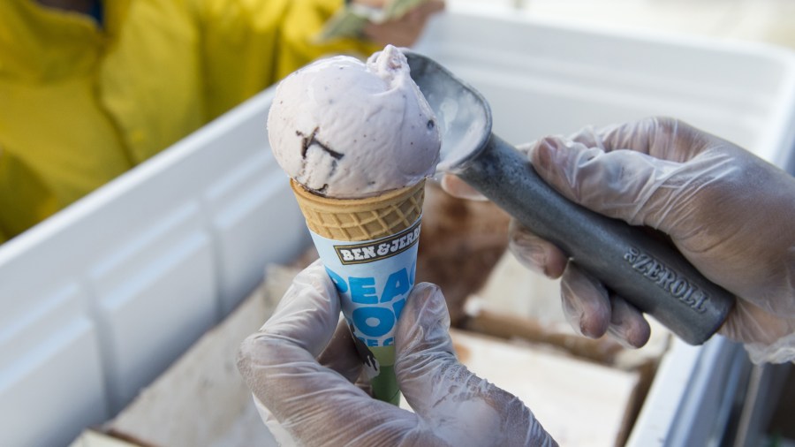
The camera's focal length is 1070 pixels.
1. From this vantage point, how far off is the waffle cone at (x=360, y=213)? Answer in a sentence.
Its depth is about 0.402 m.
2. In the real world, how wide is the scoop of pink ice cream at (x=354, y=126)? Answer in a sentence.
It measures about 0.062 m.
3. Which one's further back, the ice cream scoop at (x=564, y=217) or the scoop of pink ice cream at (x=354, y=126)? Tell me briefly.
The ice cream scoop.
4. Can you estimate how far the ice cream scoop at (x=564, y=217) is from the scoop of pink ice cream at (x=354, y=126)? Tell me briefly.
About 0.143 m, straight-line.
